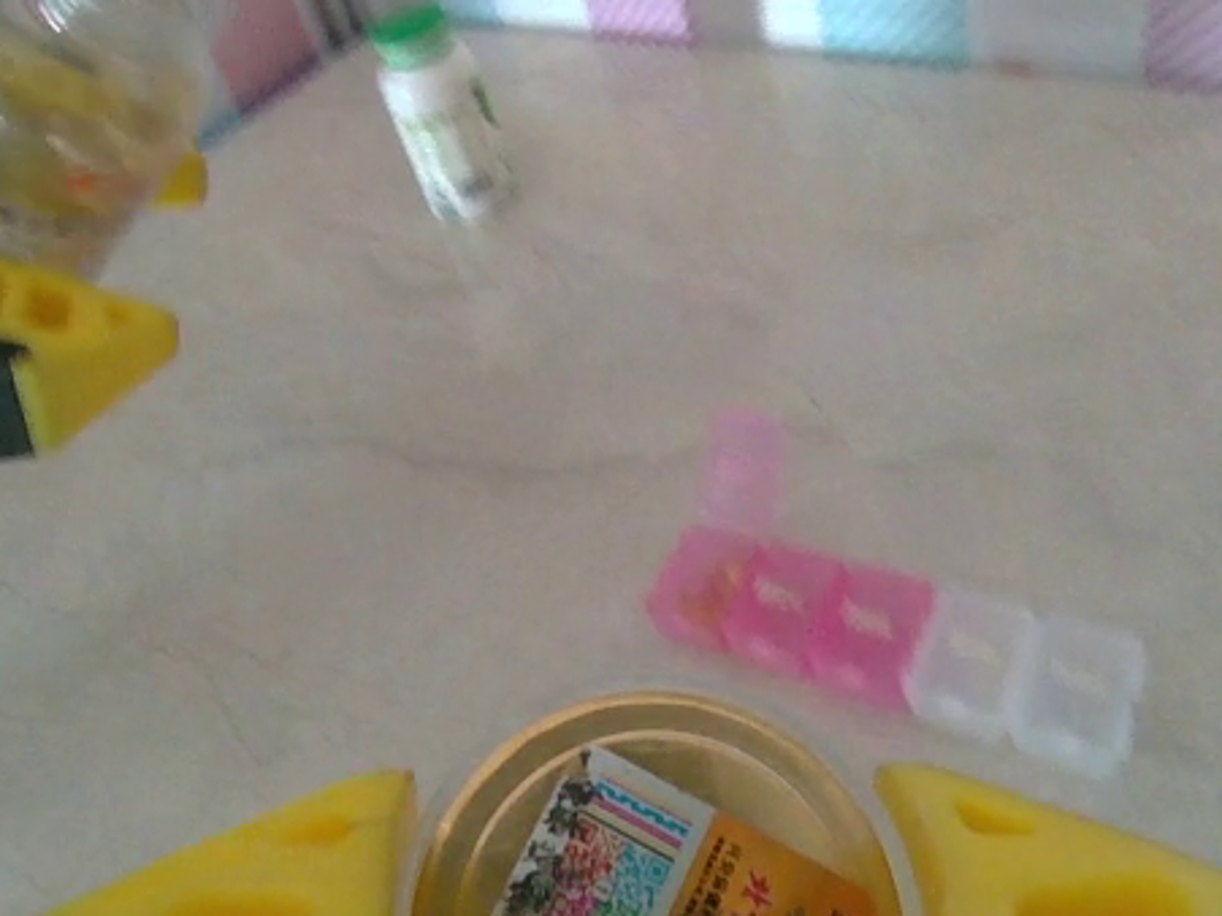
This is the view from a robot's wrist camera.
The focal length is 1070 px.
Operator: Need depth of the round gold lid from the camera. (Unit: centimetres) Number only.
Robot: 7.4
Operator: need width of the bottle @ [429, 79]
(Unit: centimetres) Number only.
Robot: 5.0
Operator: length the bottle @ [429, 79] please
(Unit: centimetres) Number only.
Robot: 11.2
